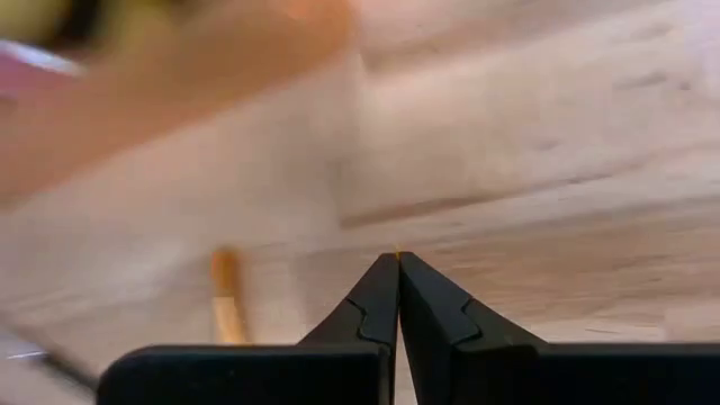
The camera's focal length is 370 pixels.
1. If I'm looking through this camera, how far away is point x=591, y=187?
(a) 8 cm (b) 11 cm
b
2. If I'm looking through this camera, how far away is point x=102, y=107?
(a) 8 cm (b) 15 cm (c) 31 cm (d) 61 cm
b
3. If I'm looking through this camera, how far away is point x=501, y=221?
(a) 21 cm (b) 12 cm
b
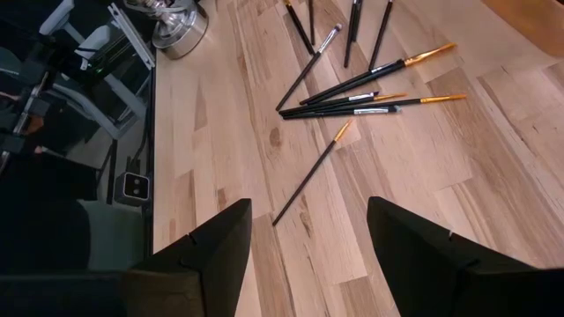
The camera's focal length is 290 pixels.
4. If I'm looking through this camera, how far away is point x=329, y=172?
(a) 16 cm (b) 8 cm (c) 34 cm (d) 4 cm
c
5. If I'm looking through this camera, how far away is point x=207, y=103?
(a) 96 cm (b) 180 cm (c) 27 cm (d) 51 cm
d
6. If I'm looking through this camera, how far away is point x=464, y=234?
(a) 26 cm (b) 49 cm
a
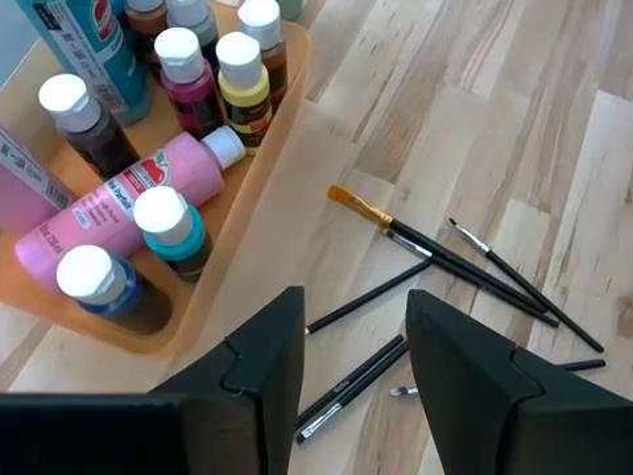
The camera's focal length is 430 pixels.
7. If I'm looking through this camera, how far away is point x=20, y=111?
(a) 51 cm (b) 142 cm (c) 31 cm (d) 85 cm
c
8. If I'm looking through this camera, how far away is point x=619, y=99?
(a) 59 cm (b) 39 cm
b
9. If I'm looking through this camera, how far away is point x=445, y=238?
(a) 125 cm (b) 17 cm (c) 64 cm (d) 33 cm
d
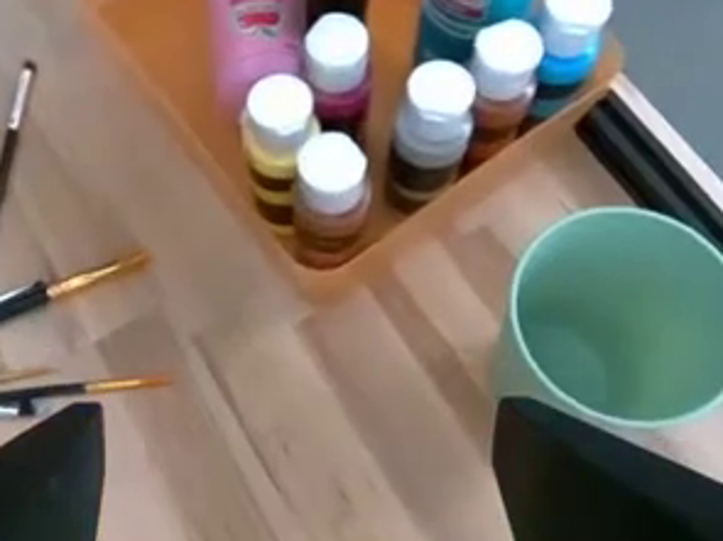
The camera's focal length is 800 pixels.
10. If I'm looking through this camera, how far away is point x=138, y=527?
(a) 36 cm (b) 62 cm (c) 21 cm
a
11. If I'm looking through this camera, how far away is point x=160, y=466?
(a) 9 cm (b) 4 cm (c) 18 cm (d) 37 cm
d
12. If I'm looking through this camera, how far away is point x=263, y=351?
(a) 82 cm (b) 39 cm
b
